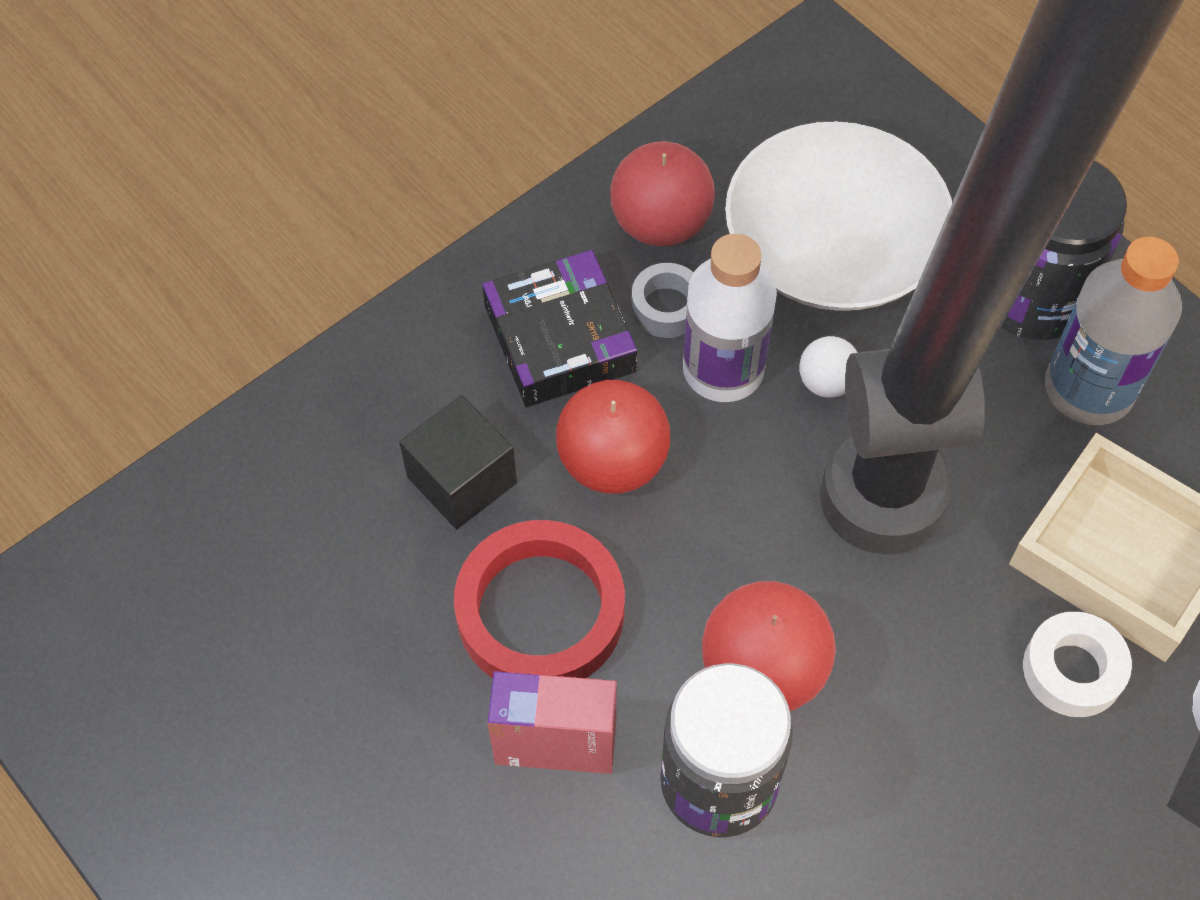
The ball at (x=826, y=366) is at a depth of 110.1cm.
The z-distance from the camera to the bottle at (x=729, y=321) is 105.0cm.
The bowl at (x=839, y=213) lies at roughly 119.8cm from the camera.
The distance between the lens and the point at (x=832, y=474) is 106.6cm.
The point at (x=636, y=637) has a depth from the camera of 105.3cm.
In this image, the depth of the point at (x=371, y=847) is roughly 99.2cm.
